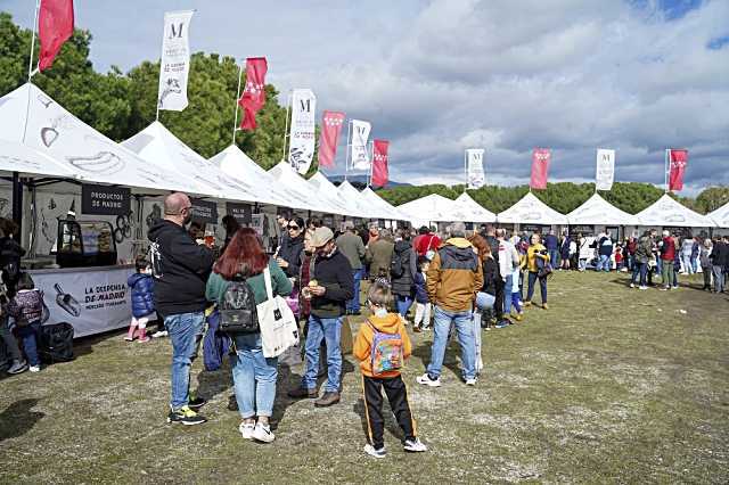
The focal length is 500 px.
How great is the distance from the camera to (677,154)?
26.1 metres

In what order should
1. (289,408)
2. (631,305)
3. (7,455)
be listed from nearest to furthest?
1. (7,455)
2. (289,408)
3. (631,305)

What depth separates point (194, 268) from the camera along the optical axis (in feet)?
13.5

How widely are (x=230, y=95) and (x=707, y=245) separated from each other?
28893 mm

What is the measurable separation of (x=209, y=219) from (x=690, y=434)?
8529 millimetres

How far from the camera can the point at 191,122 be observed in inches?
1154

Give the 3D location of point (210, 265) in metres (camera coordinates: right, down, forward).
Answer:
(-1.30, 0.20, 4.20)

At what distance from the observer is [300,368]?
6363mm

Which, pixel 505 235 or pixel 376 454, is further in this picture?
pixel 505 235

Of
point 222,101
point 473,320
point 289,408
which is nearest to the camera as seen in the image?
point 289,408

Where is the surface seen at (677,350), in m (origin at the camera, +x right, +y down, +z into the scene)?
(5.05, 1.74, 8.08)

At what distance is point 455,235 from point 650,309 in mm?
9159

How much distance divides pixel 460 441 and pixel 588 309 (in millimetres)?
9122

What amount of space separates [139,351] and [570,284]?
48.4 ft

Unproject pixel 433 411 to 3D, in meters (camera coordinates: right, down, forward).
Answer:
(0.69, 1.69, 4.99)

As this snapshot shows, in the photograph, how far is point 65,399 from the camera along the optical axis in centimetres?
512

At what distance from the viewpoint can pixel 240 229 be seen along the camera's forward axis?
3980mm

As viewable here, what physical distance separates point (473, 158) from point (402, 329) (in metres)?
27.3

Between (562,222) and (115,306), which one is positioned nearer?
(115,306)

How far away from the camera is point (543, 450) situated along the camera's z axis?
13.6 feet

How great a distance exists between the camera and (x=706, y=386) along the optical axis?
610cm

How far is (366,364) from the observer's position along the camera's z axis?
389 cm

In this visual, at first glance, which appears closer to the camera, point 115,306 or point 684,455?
point 684,455
